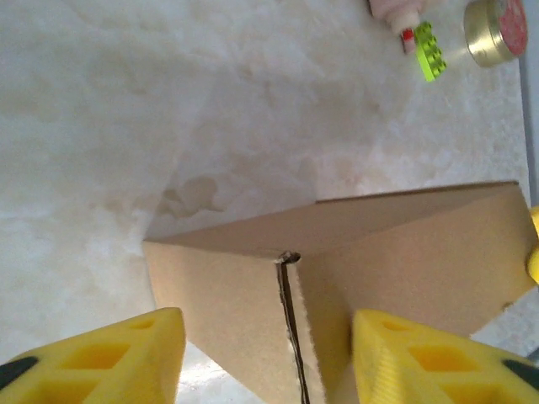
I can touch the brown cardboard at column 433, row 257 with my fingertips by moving 6 centimeters right, 0 centimeters up and 3 centimeters forward.
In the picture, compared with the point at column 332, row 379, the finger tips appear higher.
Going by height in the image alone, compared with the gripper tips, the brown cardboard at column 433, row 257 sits higher.
